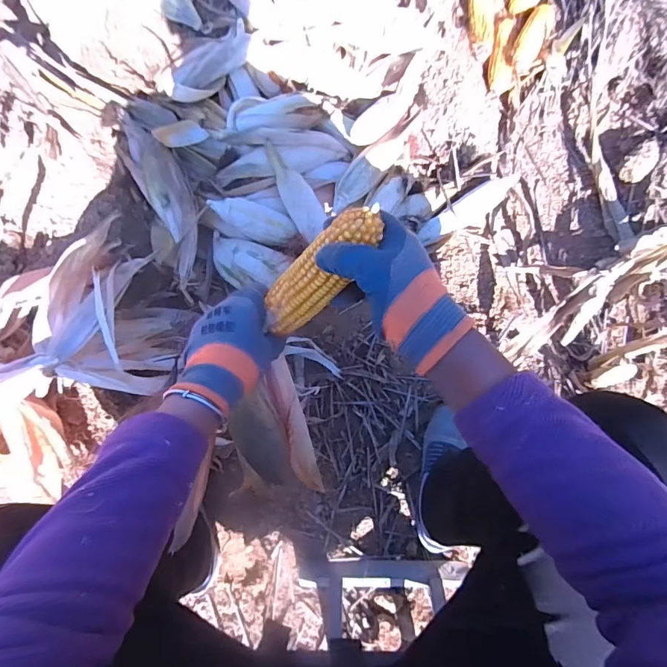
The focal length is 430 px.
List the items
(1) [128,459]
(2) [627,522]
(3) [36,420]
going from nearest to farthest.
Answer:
(2) [627,522] → (1) [128,459] → (3) [36,420]

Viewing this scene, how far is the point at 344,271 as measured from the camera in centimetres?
32.8

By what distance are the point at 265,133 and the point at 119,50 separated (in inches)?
14.01

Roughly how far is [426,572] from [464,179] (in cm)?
67.5

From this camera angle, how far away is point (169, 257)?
28.52 inches

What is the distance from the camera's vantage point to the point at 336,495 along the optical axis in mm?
742

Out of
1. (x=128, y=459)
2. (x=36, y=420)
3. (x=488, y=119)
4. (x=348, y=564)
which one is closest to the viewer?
(x=128, y=459)

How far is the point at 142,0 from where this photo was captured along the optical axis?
873 millimetres

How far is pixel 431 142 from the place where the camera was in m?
0.847

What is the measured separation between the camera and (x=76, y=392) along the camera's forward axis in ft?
2.266

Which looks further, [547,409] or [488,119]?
[488,119]

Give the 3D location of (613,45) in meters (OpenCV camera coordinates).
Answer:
(0.530, -0.545, 0.803)

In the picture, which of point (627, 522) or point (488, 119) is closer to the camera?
point (627, 522)

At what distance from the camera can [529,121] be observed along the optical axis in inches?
34.04

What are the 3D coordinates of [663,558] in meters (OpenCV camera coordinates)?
(0.199, 0.135, 0.262)

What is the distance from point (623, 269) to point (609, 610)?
23.22 inches

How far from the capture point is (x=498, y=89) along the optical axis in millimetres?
856

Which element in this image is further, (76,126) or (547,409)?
(76,126)

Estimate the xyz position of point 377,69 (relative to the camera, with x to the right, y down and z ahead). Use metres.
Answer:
(0.088, -0.531, 0.858)

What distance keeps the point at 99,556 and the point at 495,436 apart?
10.97 inches

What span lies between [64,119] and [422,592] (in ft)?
3.337

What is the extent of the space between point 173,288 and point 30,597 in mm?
561

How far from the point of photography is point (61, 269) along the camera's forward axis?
629 mm
